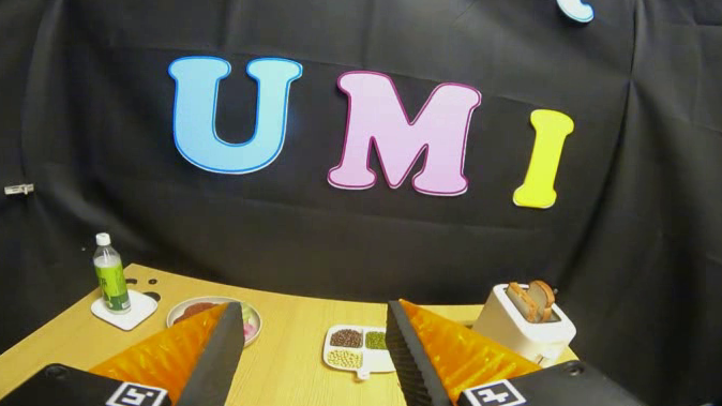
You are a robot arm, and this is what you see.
Q1. What's the distance to the green bottle at <110, 274> from the camera position? Round it.
A1. 23 inches.

Q2. Say which is nearer to the lens: the spot at <421, 87> or the spot at <505, 235>.
A2. The spot at <421, 87>.

Q3. What's the camera depth reading for the spot at <554, 29>? Round it.
A3. 29 inches.

